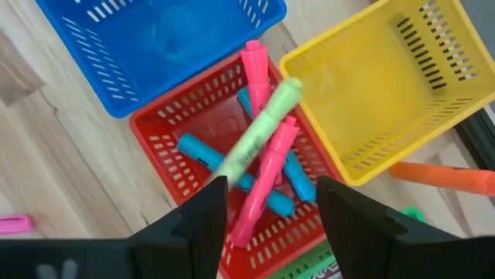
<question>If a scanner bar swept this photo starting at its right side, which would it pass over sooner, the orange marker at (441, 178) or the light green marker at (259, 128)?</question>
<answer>the orange marker</answer>
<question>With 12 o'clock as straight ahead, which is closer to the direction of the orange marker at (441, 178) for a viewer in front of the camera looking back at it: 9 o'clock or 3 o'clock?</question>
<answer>9 o'clock</answer>
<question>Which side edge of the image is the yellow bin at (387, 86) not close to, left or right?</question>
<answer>left</answer>
